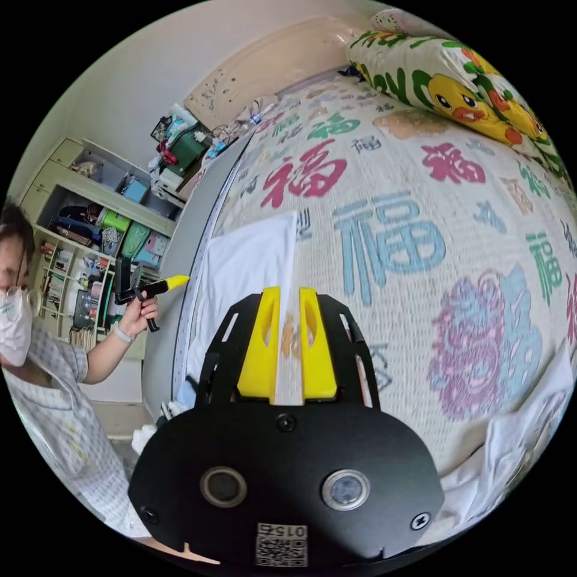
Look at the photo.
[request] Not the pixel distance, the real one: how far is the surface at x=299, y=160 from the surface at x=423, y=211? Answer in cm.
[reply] 31.7 cm
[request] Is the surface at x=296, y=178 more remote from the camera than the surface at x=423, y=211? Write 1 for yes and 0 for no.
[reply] 1
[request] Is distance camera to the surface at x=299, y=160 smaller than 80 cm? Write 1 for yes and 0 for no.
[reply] 1
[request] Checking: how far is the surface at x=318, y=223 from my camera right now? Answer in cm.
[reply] 24.8 cm
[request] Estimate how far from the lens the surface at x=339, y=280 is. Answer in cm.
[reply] 20.3 cm
